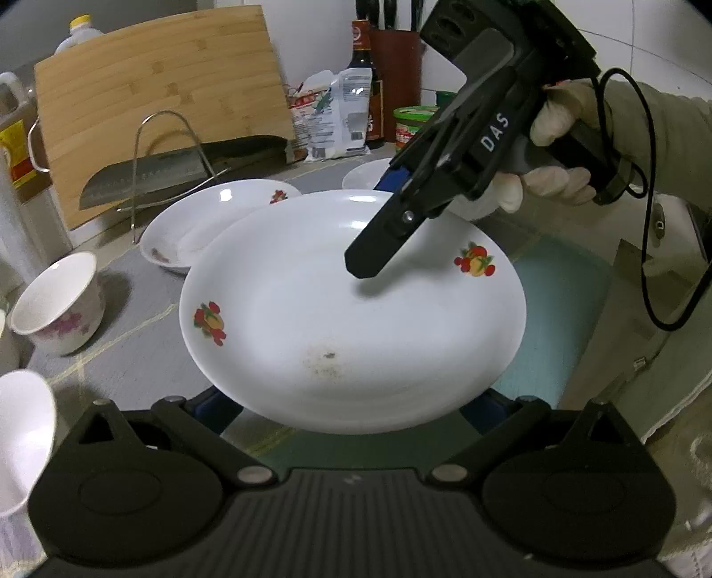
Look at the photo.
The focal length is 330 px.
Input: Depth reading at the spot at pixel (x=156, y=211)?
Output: 42.3 cm, roughly.
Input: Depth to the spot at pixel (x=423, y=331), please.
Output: Looks like 16.7 cm.
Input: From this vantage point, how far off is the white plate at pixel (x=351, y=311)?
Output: The depth is 18.1 cm.
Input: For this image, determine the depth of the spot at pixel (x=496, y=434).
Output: Close to 7.4 cm.
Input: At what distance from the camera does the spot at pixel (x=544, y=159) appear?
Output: About 17.1 cm from the camera.
